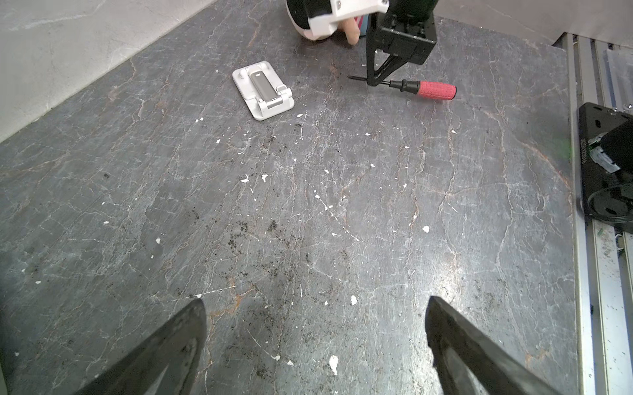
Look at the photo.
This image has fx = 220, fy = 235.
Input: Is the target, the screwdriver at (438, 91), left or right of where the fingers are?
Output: right
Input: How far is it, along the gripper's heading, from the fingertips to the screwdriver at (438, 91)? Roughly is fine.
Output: 299 millimeters
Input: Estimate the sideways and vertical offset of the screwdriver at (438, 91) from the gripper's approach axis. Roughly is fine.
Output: 191 millimeters to the right, 60 millimeters up
